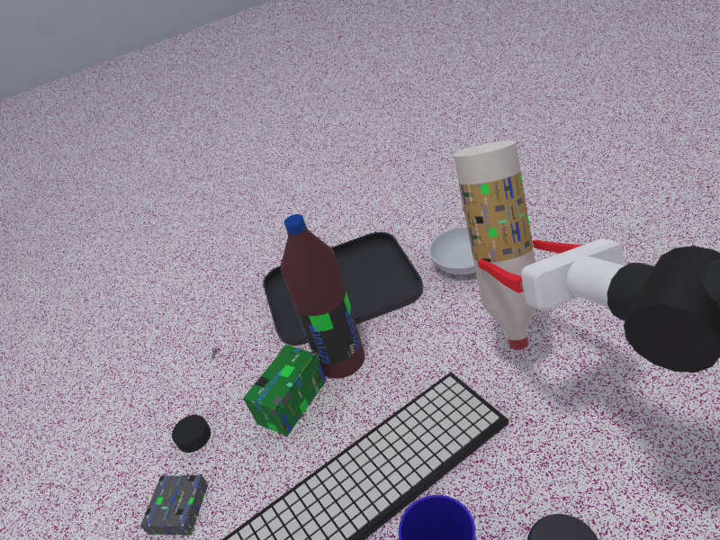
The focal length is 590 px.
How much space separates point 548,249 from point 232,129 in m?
1.380

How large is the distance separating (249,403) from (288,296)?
32.3 centimetres

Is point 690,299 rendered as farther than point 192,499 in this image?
No

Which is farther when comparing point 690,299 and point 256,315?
point 256,315

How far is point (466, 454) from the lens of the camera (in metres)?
0.864

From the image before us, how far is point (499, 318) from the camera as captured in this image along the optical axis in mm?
887

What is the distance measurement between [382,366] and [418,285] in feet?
0.685

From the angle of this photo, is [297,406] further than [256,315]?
No

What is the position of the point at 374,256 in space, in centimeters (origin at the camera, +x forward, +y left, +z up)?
(127.5, -3.2, 2.8)

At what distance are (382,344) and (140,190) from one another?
3.404ft

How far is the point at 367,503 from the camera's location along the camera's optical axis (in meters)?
0.829

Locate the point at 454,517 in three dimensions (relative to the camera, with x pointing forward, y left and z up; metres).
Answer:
(0.729, -0.117, -0.303)

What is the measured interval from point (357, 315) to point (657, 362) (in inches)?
24.99

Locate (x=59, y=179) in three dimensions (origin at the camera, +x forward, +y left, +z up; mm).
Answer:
(1943, 983, 296)

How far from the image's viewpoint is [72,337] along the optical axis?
1.287m

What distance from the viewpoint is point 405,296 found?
3.801 feet

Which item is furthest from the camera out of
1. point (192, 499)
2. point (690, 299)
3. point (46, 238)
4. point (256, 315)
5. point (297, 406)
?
point (46, 238)

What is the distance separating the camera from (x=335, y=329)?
96.6 cm

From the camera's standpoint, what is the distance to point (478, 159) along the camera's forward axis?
80.3cm

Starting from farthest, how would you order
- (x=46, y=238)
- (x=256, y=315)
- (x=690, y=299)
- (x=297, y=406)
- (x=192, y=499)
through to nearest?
(x=46, y=238)
(x=256, y=315)
(x=297, y=406)
(x=192, y=499)
(x=690, y=299)

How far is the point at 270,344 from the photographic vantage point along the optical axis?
114.0 cm

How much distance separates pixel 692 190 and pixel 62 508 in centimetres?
131.6

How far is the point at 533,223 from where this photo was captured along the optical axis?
125.4 cm
